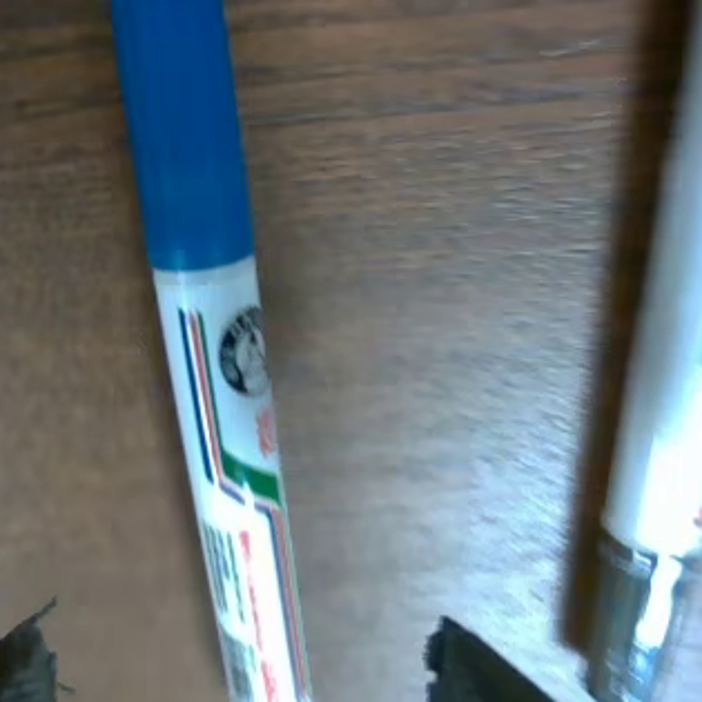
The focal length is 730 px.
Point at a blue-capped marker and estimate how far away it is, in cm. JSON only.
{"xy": [172, 36], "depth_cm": 8.8}
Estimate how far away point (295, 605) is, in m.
0.130
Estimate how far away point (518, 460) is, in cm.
13.1
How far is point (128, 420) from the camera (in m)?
0.126
